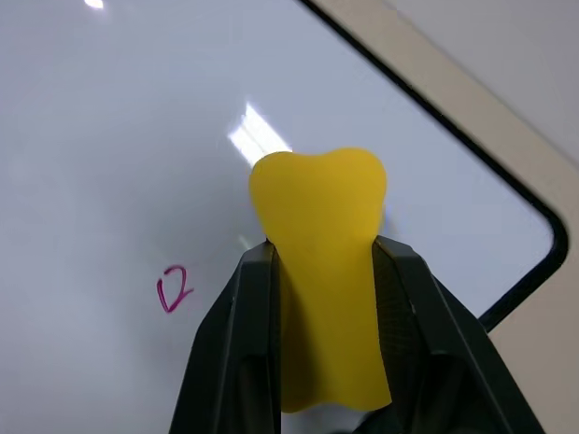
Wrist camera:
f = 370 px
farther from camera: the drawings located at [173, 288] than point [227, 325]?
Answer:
Yes.
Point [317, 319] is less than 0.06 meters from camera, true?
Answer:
No.
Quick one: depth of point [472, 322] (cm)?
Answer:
6.6
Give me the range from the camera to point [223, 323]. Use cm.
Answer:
6.8
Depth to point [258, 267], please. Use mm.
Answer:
80
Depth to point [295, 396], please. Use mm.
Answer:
91
